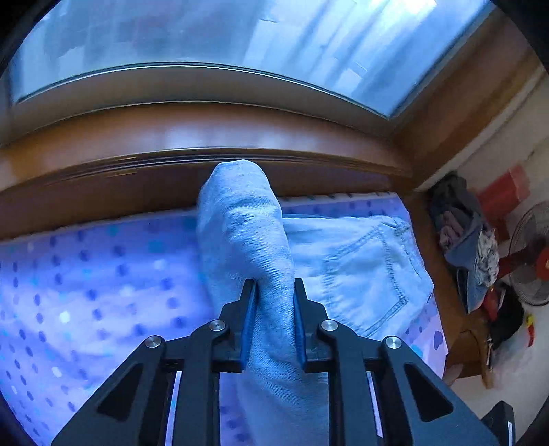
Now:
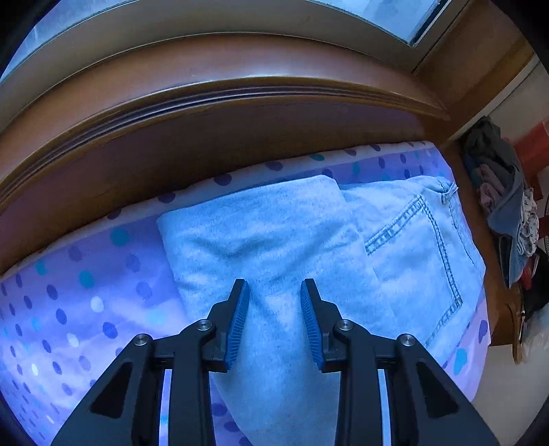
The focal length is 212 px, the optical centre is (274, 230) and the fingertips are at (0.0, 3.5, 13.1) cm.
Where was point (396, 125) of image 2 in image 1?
[367, 181]
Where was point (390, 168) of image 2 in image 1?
[359, 209]
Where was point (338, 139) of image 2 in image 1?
[319, 188]
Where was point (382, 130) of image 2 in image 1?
[355, 184]
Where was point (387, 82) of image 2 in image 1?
[362, 151]
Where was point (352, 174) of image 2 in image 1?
[330, 211]
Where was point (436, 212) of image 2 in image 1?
[390, 240]
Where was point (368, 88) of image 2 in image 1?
[345, 158]
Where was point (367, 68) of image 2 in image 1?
[347, 140]
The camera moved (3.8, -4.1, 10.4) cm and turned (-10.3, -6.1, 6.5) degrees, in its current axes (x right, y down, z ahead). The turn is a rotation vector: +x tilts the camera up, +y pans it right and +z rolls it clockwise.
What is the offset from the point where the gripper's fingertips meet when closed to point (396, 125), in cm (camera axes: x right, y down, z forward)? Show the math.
In image 1: (367, 181)
Lens distortion: too large to triangulate
Depth by eye ~ 19.9 cm
Right of the camera ~ 14.6 cm
Down from the camera ~ -12.4 cm
Offset = (right, down, depth) - fingertips = (14.6, -12.4, 19.9) - (0.0, 3.5, 13.1) = (14.6, -15.9, 6.8) cm
Between the fingers? no
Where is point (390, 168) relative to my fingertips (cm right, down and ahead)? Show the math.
In image 1: (359, 209)
Lens distortion: too large to triangulate
Depth by eye ~ 20.6 cm
Right of the camera ~ 13.2 cm
Down from the camera ~ -7.0 cm
Offset = (right, down, depth) - fingertips = (13.2, -7.0, 20.6) - (0.0, 3.5, 13.1) = (13.2, -10.5, 7.5) cm
Between the fingers? no
